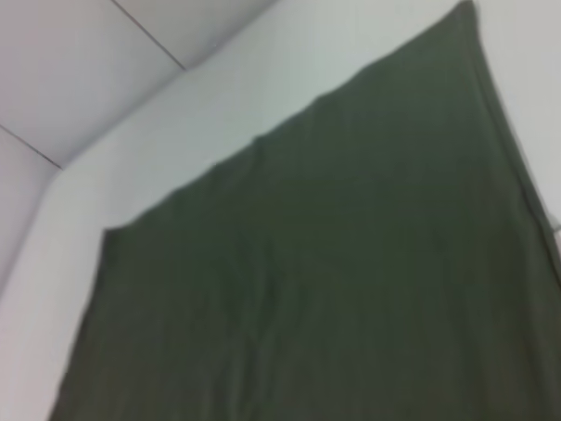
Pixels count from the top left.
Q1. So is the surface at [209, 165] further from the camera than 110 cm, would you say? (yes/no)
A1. no

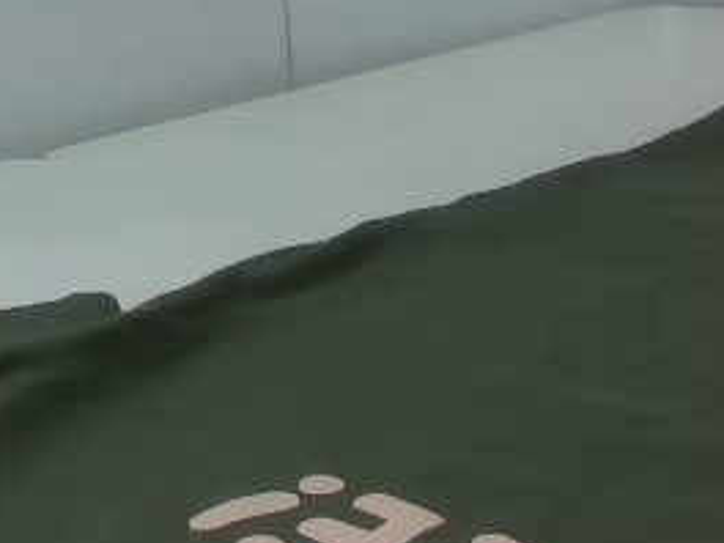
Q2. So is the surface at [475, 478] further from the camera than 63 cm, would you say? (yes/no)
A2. no

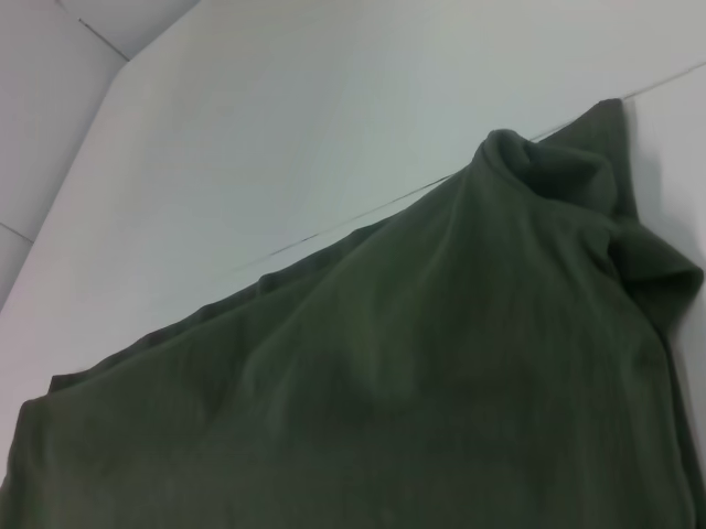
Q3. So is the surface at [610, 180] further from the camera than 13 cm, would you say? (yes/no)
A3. yes

